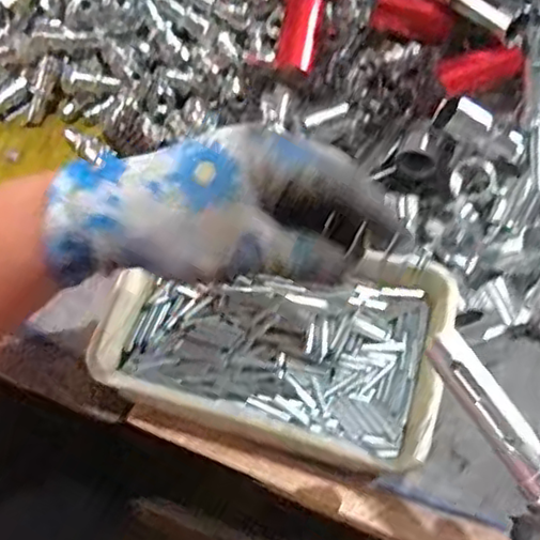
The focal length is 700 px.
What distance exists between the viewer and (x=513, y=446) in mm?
287

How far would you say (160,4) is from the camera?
0.526 m

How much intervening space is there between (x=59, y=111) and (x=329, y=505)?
1.184ft

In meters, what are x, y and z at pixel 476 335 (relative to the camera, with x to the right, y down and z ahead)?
(0.131, 0.041, 0.445)

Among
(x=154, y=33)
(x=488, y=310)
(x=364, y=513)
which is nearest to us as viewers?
(x=364, y=513)

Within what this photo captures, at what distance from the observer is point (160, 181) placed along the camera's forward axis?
29.7 cm

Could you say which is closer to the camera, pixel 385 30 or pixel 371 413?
pixel 371 413

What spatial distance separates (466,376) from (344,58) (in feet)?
1.081

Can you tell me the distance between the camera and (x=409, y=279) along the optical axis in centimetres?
46.2

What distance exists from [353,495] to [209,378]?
112mm

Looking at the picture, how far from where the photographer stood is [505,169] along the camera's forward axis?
492 mm

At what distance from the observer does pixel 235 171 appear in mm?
298

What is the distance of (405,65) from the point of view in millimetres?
530

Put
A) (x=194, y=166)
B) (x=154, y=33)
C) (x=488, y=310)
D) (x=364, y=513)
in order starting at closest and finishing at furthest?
(x=194, y=166), (x=364, y=513), (x=488, y=310), (x=154, y=33)

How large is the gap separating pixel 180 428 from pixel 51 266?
16.4 cm

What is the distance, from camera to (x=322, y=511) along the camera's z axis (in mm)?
410

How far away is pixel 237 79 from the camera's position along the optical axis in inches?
21.00

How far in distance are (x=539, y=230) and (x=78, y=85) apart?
354mm

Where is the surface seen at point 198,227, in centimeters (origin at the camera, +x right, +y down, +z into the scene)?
(-3.0, -1.8, 29.4)

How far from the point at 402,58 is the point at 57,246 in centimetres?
33.3

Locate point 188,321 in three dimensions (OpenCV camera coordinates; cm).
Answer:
(-5.3, 3.4, 45.3)

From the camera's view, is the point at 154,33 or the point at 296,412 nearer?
the point at 296,412

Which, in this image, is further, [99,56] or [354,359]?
[99,56]
